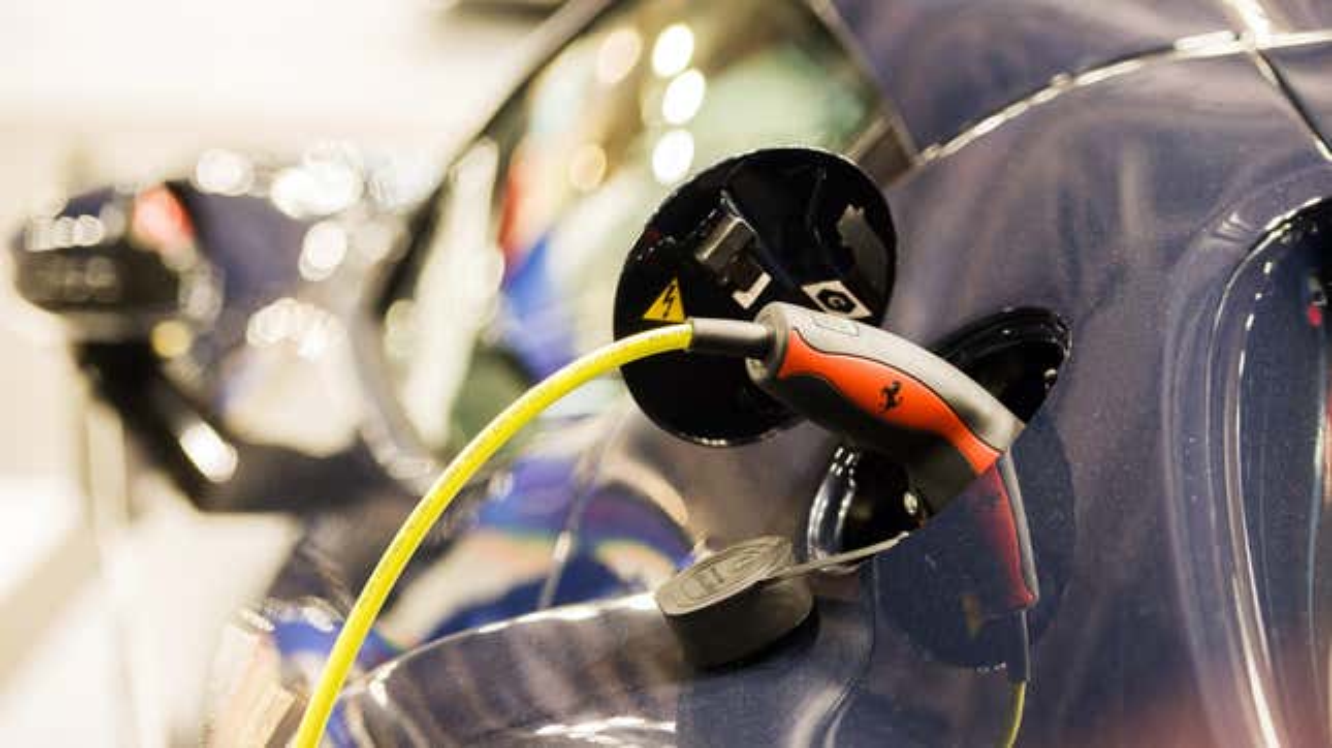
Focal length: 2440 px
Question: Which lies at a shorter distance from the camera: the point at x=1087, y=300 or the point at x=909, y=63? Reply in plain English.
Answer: Closer: the point at x=1087, y=300

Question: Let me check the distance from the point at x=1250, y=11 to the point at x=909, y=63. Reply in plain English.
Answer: Around 1 foot, point to point.

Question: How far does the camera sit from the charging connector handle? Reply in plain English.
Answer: 5 feet from the camera.

